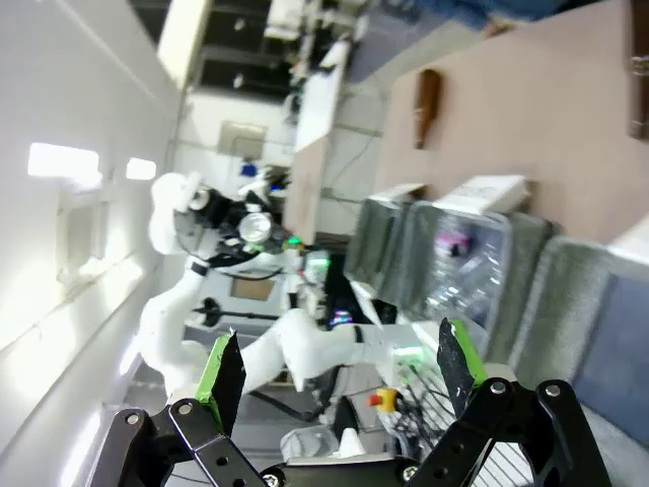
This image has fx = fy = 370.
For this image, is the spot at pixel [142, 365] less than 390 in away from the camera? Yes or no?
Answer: yes
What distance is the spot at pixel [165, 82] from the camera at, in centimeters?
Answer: That's 444.9 cm.
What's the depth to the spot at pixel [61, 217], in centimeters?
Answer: 229.4 cm from the camera.
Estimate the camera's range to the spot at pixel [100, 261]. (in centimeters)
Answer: Its depth is about 318.7 cm.
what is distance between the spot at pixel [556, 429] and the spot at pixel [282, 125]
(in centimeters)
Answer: 617.9 cm or so.
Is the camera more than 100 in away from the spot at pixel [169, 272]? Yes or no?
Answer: yes
